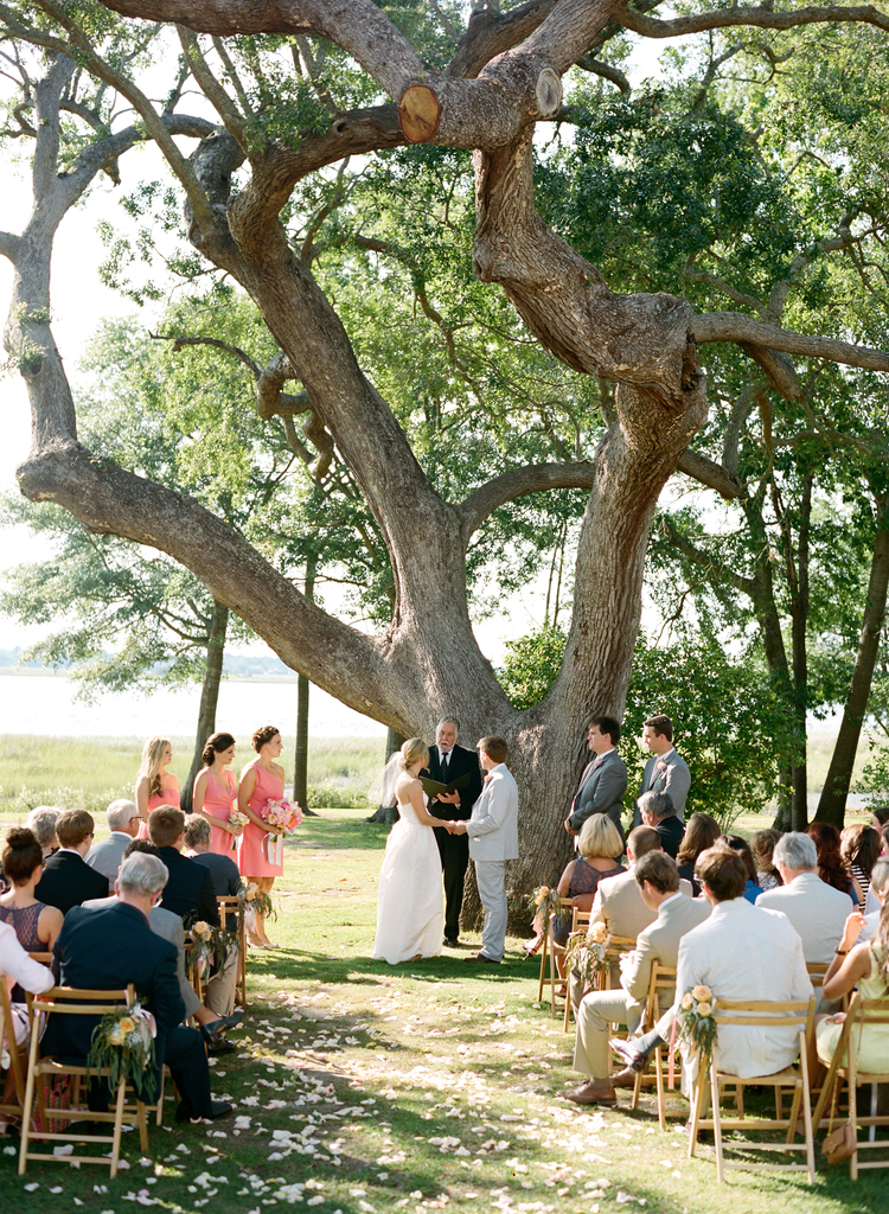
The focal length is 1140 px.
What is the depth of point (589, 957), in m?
6.613
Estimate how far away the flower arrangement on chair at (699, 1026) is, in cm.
502.0
